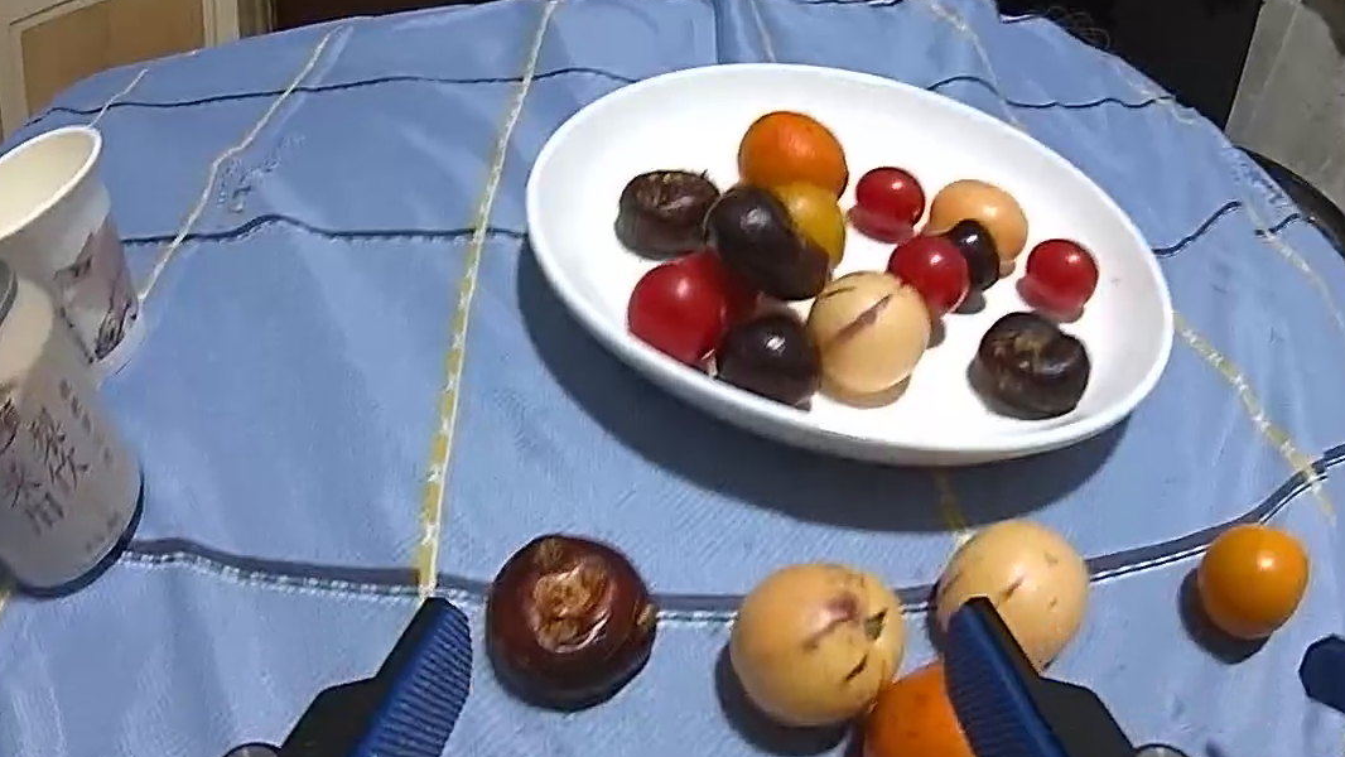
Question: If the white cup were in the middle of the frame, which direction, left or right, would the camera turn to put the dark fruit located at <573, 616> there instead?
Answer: right

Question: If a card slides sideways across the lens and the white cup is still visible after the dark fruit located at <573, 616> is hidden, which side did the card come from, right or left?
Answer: right

